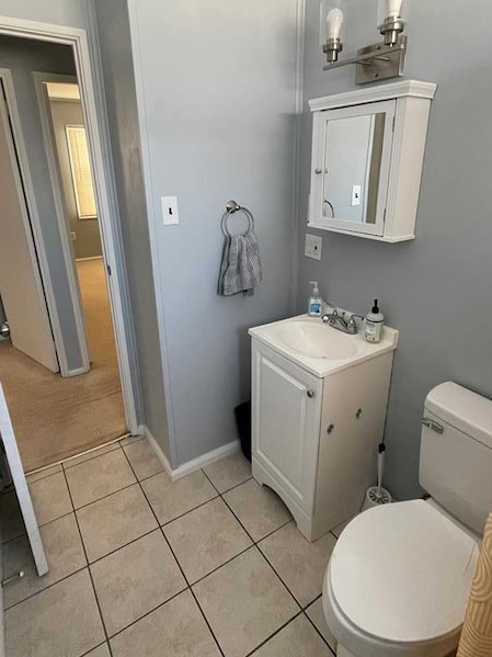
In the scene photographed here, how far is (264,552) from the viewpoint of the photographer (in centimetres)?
166

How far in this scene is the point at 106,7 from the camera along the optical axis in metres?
1.39

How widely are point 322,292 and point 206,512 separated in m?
1.16

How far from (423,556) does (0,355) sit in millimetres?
3219

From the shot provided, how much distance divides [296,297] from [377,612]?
1.35 meters

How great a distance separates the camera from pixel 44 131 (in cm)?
229

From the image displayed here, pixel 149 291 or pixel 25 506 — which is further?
pixel 149 291

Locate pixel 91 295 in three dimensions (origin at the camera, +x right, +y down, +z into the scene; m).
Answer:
(-1.89, -0.43, 4.68)

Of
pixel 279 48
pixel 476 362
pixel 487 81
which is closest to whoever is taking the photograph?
pixel 487 81

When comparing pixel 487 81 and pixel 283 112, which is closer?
pixel 487 81

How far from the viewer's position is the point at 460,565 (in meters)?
1.14

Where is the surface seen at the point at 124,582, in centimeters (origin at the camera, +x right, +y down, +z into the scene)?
(-46, 95, 156)

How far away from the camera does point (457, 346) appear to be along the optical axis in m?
1.33

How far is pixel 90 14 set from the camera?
1508 millimetres

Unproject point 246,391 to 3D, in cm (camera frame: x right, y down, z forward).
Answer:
(0, 32, 210)

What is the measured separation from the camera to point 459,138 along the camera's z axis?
3.79 feet

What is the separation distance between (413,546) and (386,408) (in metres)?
0.58

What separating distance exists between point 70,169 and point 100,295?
1.99 metres

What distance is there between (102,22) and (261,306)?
4.67 feet

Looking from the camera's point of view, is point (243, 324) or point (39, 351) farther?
point (39, 351)

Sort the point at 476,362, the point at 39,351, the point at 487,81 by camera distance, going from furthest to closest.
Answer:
the point at 39,351 > the point at 476,362 > the point at 487,81

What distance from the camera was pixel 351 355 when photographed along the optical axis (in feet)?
4.90

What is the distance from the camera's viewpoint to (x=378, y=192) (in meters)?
1.33
